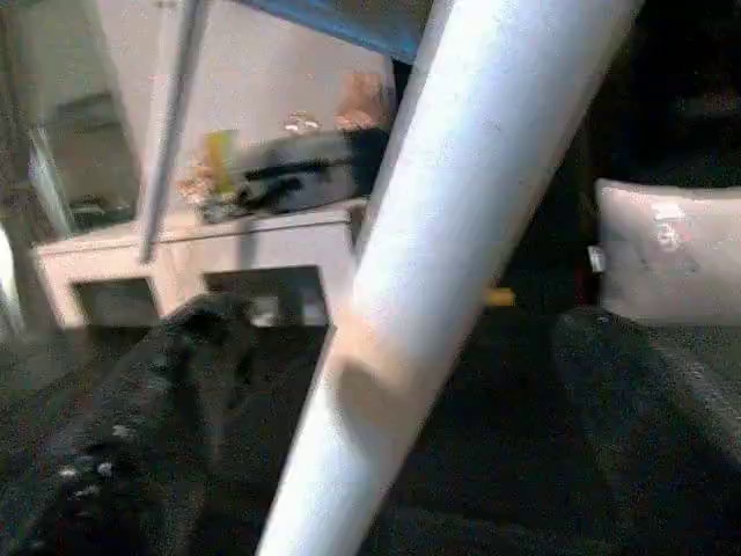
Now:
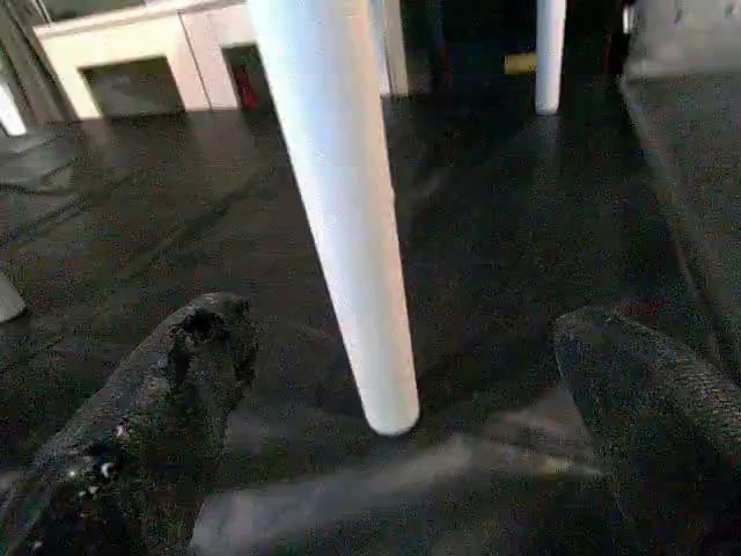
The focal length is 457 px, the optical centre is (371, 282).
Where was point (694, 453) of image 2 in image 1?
on the gripper
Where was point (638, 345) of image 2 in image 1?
on the gripper
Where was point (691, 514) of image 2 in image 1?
on the gripper
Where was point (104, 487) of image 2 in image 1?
on the gripper
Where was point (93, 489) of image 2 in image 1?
on the gripper
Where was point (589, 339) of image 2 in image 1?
on the gripper
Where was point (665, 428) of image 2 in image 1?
on the gripper
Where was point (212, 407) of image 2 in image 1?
on the gripper
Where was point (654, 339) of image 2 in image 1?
on the gripper
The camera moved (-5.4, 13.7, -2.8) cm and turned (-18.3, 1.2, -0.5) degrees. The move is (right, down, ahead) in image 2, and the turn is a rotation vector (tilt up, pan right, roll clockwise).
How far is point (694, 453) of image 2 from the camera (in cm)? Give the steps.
Same point in image 1: it moves with the camera, so can't triangulate
Depth ~ 6.1 cm
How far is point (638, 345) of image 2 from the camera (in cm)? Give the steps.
Same point in image 1: it moves with the camera, so can't triangulate
Depth ~ 7.4 cm
